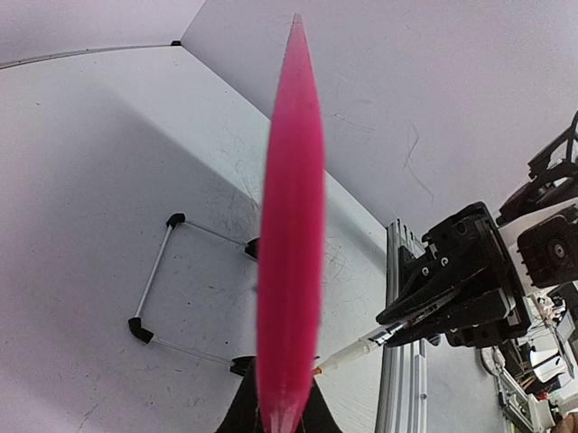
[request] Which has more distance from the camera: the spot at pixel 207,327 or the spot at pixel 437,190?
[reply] The spot at pixel 437,190.
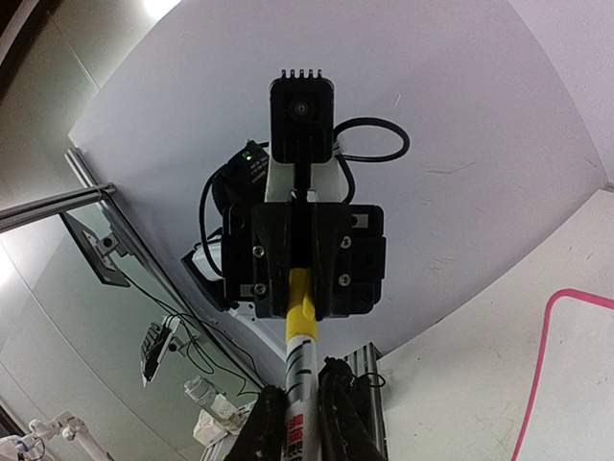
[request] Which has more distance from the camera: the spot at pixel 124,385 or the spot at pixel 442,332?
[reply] The spot at pixel 124,385.
